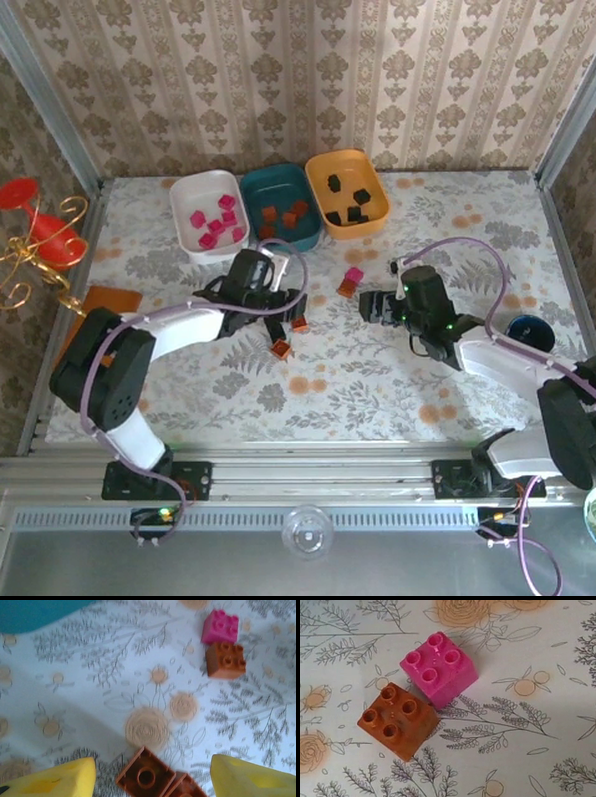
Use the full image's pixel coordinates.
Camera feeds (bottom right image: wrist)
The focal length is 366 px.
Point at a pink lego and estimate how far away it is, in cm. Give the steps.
Pixel: (438, 669)
Edges: (420, 645), (461, 693)
Size in pixels = √((461 − 420)² + (693 − 645)²) = 63 px
Real size ≈ 3.6 cm
Depth = focal length × real size / size in pixels = 366 × 3.6 / 63 = 20.9 cm
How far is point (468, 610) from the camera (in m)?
0.238
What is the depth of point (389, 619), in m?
0.254
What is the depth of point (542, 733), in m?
0.193
